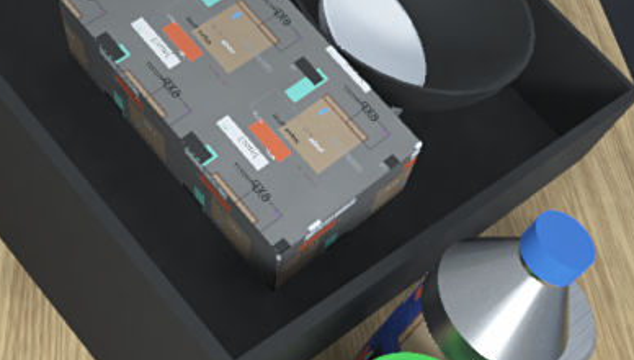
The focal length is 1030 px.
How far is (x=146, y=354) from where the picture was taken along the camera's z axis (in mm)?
467

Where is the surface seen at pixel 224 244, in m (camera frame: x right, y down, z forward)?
(-0.049, 0.034, 0.565)

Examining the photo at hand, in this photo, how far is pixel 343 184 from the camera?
20.43 inches

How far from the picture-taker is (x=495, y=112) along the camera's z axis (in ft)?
2.41

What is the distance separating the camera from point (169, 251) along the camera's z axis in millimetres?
548

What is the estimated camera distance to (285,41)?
1.797ft

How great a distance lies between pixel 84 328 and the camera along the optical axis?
0.49 m

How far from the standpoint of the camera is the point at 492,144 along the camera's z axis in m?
0.71

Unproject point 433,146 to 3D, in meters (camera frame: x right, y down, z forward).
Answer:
(0.078, -0.022, 0.684)

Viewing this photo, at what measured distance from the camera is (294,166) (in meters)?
0.52

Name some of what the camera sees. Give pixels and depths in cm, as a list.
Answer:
- box (237, 95): 53.3 cm
